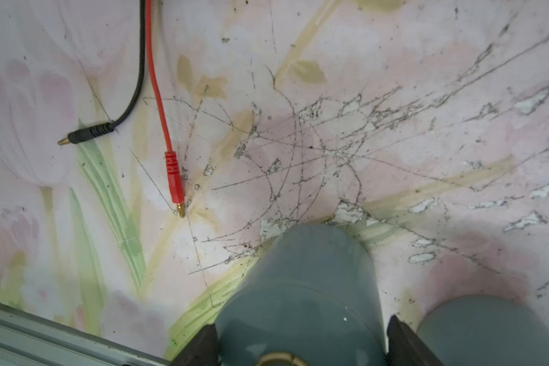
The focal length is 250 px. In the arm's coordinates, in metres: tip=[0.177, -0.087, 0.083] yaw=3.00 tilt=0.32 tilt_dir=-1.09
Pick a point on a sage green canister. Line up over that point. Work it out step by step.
Sage green canister: pixel (299, 313)
Spot straight below the gripper: (304, 338)
Gap right in the picture: about -0.001 m
Gap up in the picture: about 0.013 m
Picture right, in the arm's axes = (cos(yaw), sin(yaw)) = (cos(3.00), sin(3.00)) = (-0.990, 0.141)
Picture up, in the arm's axes = (-sin(yaw), cos(yaw)) = (-0.141, -0.990)
Move = gap right * picture right + gap up * picture up = -0.001 * (-0.990, 0.141) + 0.013 * (-0.141, -0.990) = (-0.001, -0.013) m
Target = tip + move = (0.177, -0.087) + (-0.001, -0.013) = (0.176, -0.100) m
Length of the move = sqrt((-0.001)^2 + (-0.013)^2) = 0.013 m
Lined up before the move (within 0.02 m)? 0.013 < 0.02, so yes
